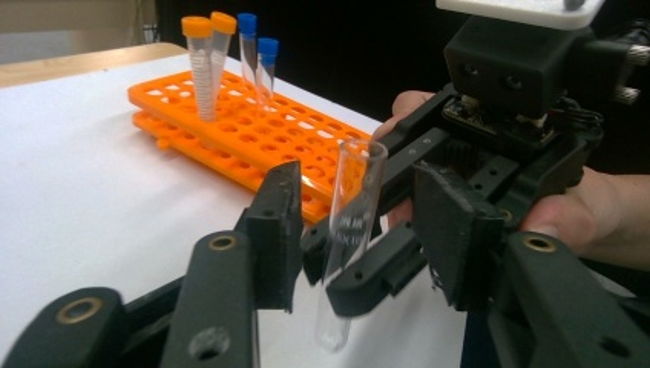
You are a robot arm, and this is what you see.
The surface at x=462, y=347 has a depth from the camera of 23.4cm.
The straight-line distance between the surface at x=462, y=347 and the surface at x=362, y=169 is 19.9cm.
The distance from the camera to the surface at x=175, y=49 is 59.0cm.
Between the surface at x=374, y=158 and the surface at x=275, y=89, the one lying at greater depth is the surface at x=275, y=89.
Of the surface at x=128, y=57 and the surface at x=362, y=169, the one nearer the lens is the surface at x=362, y=169.
